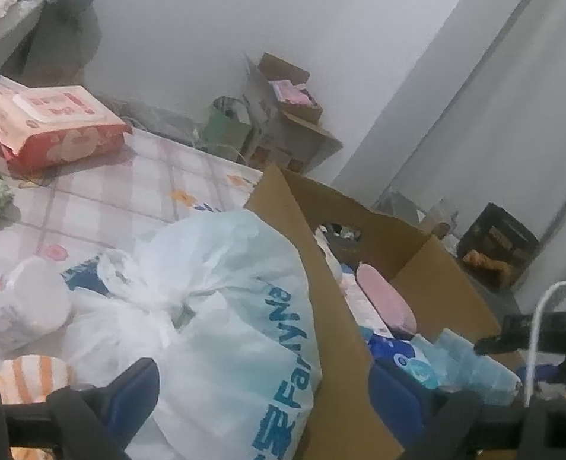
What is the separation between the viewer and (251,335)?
26.0 cm

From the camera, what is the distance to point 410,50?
1657 mm

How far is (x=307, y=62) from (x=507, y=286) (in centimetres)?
144.3

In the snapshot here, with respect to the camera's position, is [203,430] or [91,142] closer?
[203,430]

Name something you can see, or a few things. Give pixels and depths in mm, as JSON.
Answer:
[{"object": "white bag", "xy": [224, 308], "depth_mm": 266}]

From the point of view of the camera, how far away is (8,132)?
40.7 centimetres

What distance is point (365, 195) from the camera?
6.518 feet

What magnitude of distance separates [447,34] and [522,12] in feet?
1.427

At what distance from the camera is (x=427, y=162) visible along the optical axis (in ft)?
6.078

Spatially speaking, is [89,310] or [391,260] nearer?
[89,310]

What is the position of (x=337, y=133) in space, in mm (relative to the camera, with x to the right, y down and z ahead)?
(244, -435, 1947)

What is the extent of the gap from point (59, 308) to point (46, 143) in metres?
0.256

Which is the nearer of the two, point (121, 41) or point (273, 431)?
point (273, 431)

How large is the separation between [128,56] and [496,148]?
5.309 ft

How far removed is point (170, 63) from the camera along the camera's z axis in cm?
190.9

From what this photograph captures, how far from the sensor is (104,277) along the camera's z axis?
0.309 metres

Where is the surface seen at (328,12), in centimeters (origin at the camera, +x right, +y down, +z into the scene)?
(22.6, -105.7, 196.1)

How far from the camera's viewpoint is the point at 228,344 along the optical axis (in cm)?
25.3
